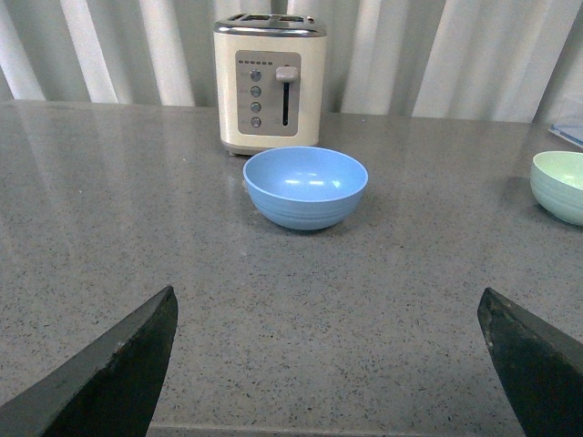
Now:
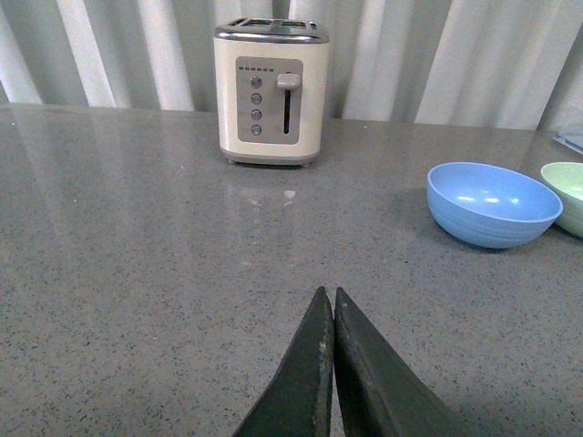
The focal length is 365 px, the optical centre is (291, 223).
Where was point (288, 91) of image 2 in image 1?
[286, 84]
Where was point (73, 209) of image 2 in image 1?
[79, 200]
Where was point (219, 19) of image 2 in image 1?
[218, 14]
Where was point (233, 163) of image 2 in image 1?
[234, 155]
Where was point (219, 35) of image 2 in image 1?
[219, 29]
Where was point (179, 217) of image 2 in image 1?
[182, 206]
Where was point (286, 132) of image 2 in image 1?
[285, 124]
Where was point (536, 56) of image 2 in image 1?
[531, 50]
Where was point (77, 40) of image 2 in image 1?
[80, 37]
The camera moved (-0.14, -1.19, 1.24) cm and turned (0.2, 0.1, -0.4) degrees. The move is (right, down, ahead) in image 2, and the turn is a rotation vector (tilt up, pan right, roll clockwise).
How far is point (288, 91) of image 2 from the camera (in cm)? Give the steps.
Match in image 1: (286, 84)
Lens distortion: small
Corrected for the turn = (286, 84) rotated by (-0.2, -0.1, 0.4) degrees = (286, 85)
Disparity in y = 85 - 91 = -6 px, too small to triangulate
Depth by eye ~ 45.3 cm
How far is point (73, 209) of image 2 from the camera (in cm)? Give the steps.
Match in image 1: (79, 200)
Lens distortion: small
Corrected for the turn = (79, 200) rotated by (-0.2, -0.1, 0.4) degrees = (78, 200)
Disparity in y = 200 - 209 = -9 px, too small to triangulate
Depth by eye ~ 41.7 cm
